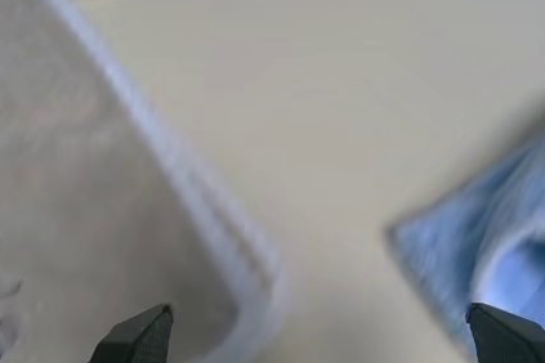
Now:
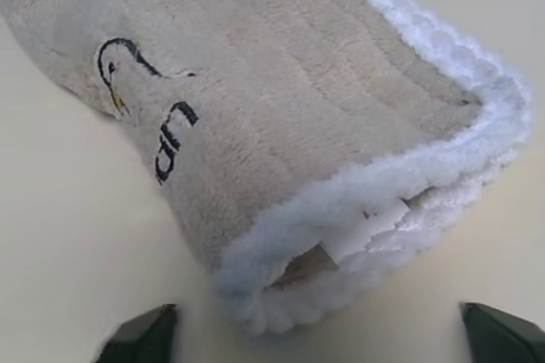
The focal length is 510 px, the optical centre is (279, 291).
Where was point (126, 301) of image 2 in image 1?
out of view
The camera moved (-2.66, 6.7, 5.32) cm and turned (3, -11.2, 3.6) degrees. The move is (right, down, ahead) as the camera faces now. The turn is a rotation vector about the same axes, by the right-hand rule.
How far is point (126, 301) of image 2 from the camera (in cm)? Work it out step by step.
Same point in image 1: out of view, so can't triangulate
Depth ~ 15.3 cm
